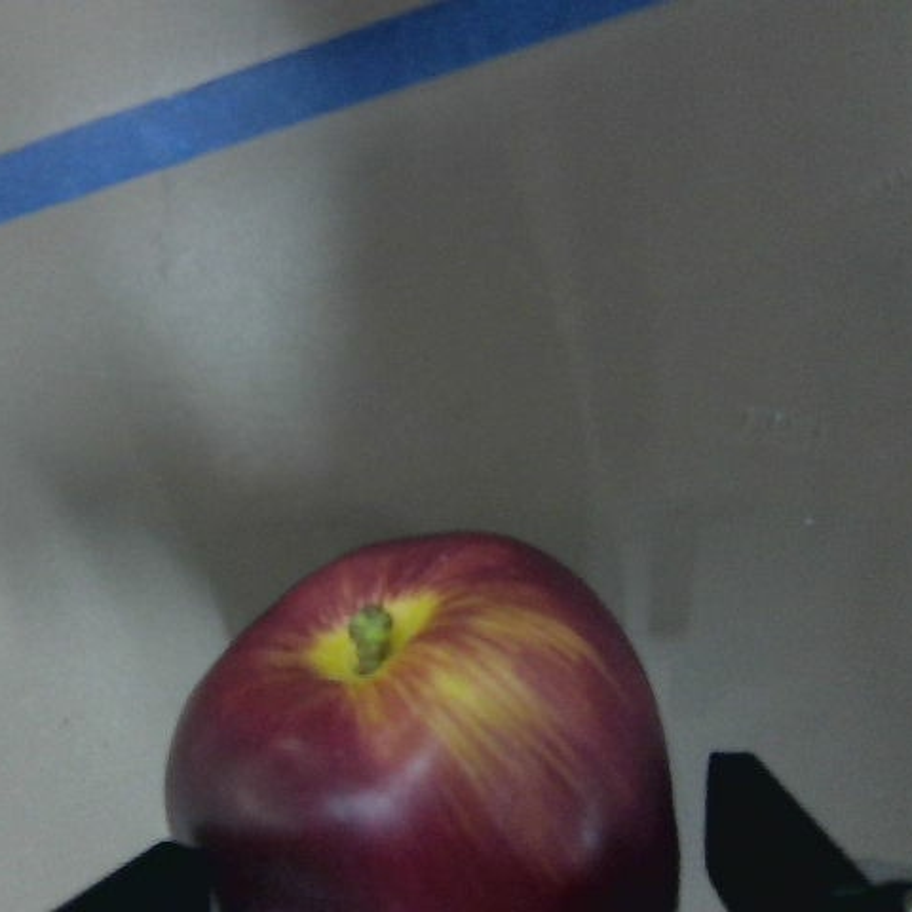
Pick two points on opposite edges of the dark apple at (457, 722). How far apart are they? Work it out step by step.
True size ≈ 7.7 cm
Opposite edges: (179, 722), (660, 722)
Apparent size = 660 - 179 = 481 px
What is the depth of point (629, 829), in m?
0.124
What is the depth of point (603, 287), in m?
0.145
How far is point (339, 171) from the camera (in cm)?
14.0
